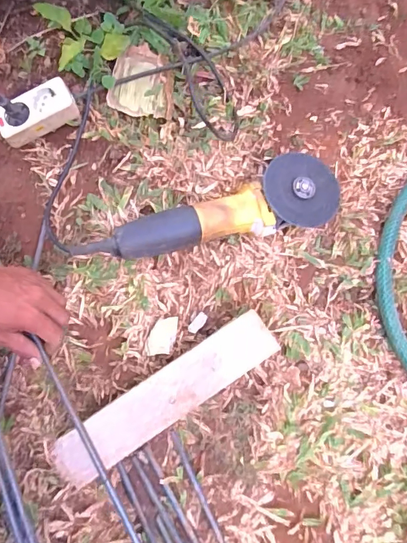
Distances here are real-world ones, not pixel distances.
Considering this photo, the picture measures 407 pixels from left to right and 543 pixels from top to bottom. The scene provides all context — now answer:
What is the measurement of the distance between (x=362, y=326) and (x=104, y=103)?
48.2 cm

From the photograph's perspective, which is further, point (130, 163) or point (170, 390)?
point (130, 163)

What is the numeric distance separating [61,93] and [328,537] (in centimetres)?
64.0

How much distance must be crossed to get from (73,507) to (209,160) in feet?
1.558

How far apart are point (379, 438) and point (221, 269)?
27.4cm

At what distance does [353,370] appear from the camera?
1.979ft

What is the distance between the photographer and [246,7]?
0.700 m

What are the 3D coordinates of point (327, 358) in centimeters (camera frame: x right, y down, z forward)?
(15.2, 10.4, 59.6)

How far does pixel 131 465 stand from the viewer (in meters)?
0.533

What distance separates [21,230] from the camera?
57.1 centimetres

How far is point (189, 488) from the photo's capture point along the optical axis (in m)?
0.532

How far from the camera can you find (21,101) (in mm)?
561

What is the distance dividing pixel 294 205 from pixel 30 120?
38.2 cm

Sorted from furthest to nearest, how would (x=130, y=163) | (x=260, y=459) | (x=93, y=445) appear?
1. (x=130, y=163)
2. (x=260, y=459)
3. (x=93, y=445)

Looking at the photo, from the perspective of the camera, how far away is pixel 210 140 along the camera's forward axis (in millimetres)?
636

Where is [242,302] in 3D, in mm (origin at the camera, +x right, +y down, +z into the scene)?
(48, 37, 604)

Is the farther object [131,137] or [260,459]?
[131,137]

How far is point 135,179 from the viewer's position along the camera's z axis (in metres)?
0.603

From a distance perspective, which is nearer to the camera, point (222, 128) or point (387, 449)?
point (387, 449)

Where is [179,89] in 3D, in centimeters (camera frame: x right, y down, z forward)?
(-3.9, -28.2, 63.1)

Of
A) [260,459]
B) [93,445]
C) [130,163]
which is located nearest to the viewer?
[93,445]

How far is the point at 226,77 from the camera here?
2.193 feet

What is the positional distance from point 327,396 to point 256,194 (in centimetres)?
26.4
